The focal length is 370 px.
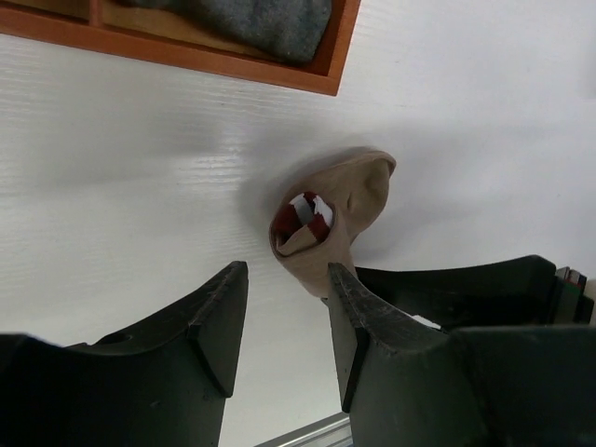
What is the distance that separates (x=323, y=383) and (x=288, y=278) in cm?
14.4

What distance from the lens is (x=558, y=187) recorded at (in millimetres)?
374

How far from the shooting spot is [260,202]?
21.6 cm

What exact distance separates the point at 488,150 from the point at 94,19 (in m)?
0.282

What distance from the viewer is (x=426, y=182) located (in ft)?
0.903

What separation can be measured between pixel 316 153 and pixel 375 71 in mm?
58

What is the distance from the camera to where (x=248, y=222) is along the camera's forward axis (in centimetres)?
21.8

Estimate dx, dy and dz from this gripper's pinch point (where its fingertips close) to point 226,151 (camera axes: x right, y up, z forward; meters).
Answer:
(-0.033, 0.057, 0.041)

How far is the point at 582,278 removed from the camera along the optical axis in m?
0.156

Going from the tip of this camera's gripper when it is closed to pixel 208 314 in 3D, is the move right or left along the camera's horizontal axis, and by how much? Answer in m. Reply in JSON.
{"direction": "left", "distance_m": 0.017}

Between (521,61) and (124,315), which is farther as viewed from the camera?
(521,61)

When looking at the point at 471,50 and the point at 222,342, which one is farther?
the point at 471,50

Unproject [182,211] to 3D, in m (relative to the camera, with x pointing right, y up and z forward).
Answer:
(-0.064, 0.009, 0.196)

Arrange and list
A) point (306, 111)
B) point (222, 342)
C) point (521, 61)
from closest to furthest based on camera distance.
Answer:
point (222, 342) → point (306, 111) → point (521, 61)

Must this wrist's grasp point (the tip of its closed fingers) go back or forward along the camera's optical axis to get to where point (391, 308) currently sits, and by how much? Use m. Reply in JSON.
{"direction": "back", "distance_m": 0.055}

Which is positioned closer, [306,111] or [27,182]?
[27,182]

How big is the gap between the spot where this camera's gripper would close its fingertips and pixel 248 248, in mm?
82

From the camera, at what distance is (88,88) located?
0.150 m

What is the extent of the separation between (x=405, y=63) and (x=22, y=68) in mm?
190

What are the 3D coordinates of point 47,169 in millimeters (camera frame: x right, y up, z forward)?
(-110, 26, 157)

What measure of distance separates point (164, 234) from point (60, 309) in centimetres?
6.6

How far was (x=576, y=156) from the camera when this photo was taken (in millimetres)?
361

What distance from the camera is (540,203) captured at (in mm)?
372

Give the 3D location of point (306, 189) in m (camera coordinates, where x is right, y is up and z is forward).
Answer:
(0.004, 0.023, 0.217)

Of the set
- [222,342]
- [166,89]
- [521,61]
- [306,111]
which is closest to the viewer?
[222,342]

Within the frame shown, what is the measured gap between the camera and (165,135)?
0.173 metres

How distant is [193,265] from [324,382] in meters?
0.199
